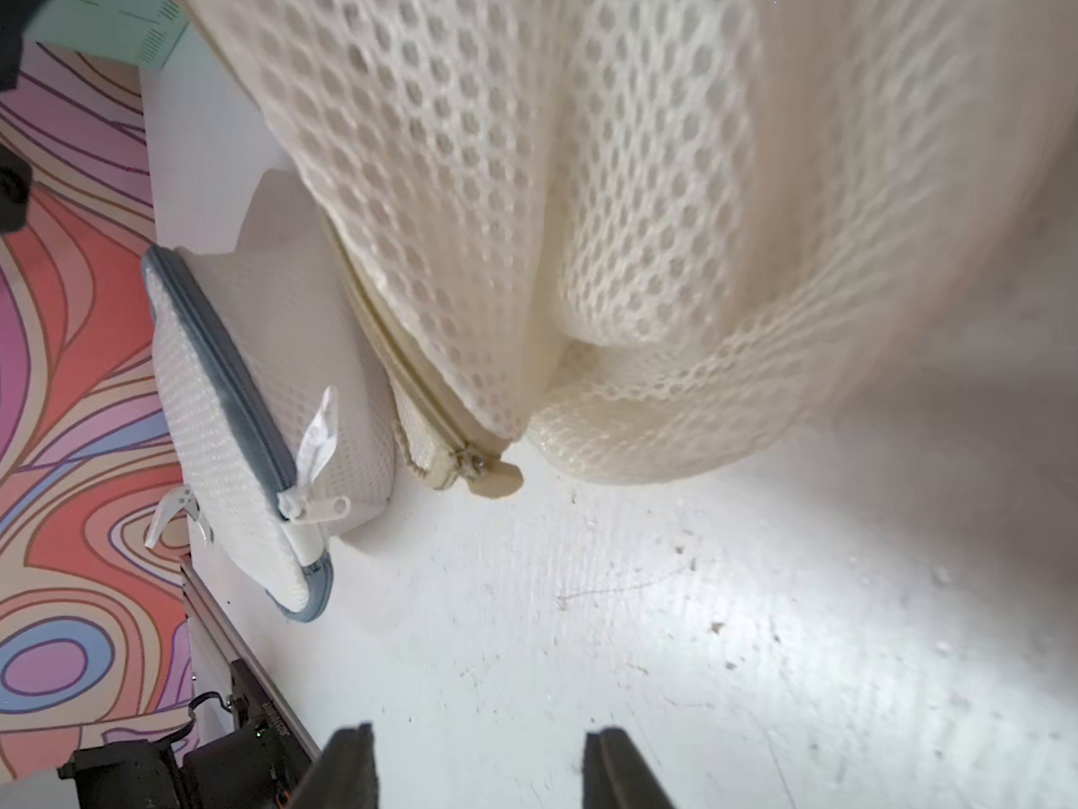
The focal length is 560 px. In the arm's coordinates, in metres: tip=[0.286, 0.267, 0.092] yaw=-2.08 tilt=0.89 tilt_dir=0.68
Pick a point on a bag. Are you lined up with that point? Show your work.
Bag: at (270, 376)
Going straight down, the gripper lands at: (724, 617)
Gap right in the picture ~ -0.122 m
Gap up in the picture ~ 0.055 m
Picture right, in the arm's axes = (cos(yaw), sin(yaw)) = (cos(-2.08), sin(-2.08)) = (-0.487, -0.873)
Picture up, in the arm's axes = (-sin(yaw), cos(yaw)) = (0.873, -0.487)
Move = gap right * picture right + gap up * picture up = -0.122 * (-0.487, -0.873) + 0.055 * (0.873, -0.487) = (0.107, 0.080) m
New position = tip + move = (0.286, 0.267) + (0.107, 0.080) = (0.393, 0.347) m
Length of the move = sqrt(0.107**2 + 0.080**2) = 0.134 m
Lined up (within 0.02 m)? 0.134 >= 0.02, so no
